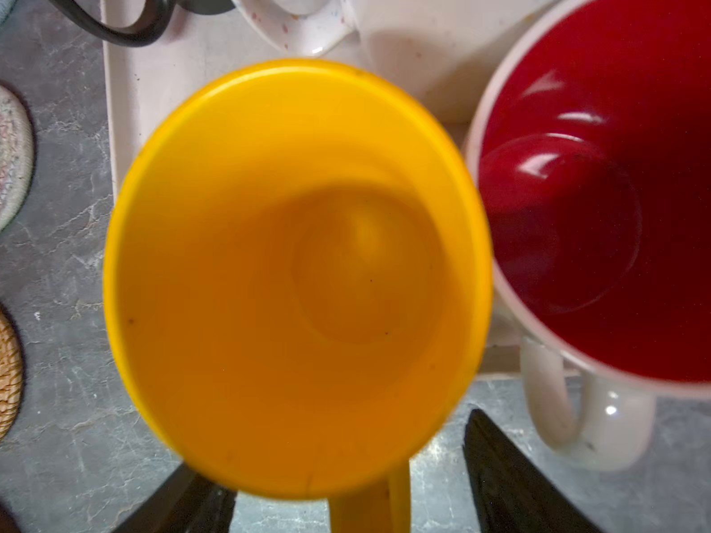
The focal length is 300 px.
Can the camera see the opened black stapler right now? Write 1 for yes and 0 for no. 0
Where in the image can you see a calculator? I can't see the calculator here.
